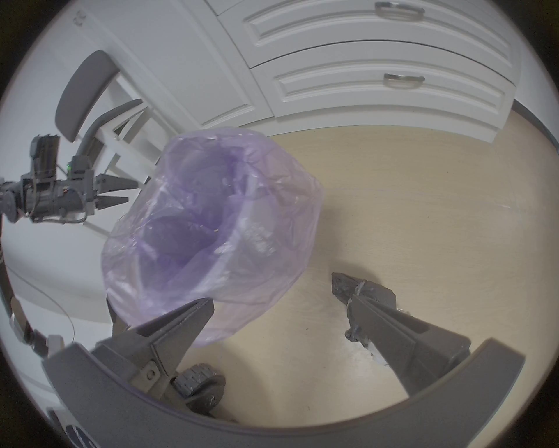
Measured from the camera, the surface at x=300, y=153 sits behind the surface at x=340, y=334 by 221 mm.
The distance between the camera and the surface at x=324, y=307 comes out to 266 mm.
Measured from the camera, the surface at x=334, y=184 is 363 mm away.
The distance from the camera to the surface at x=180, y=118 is 502 mm.
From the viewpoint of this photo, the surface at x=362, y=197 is 320 mm away.
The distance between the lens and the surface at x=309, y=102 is 375 mm.
